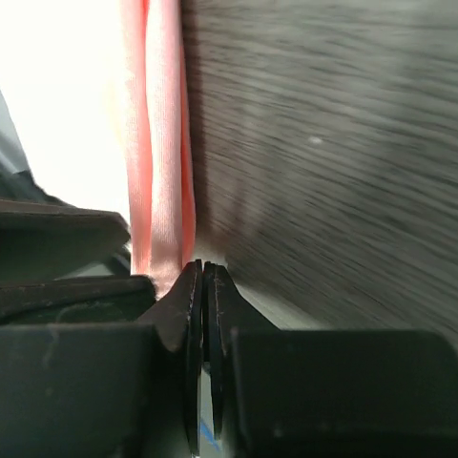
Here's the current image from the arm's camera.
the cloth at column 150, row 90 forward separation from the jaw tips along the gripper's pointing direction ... 3.6 cm
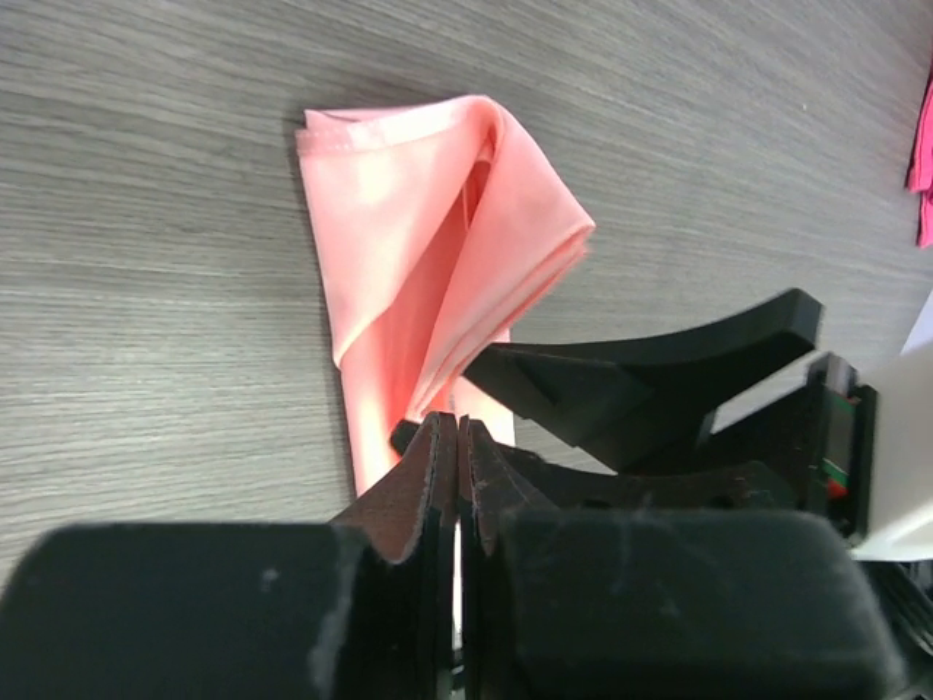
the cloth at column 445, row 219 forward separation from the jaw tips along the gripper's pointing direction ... 8.7 cm
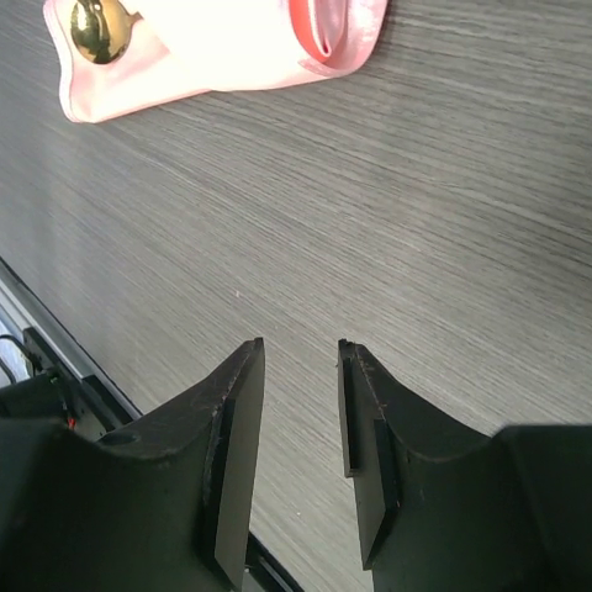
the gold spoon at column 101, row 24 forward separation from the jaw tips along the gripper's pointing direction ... 22.2 cm
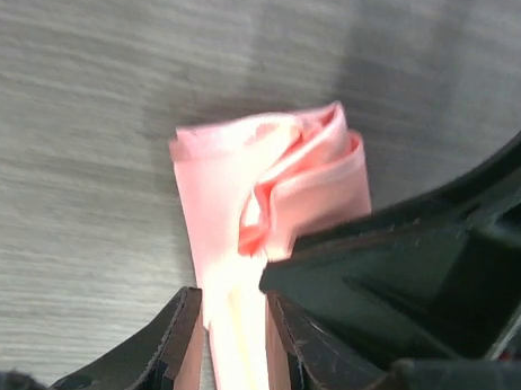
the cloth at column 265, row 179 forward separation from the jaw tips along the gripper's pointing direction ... 4.9 cm
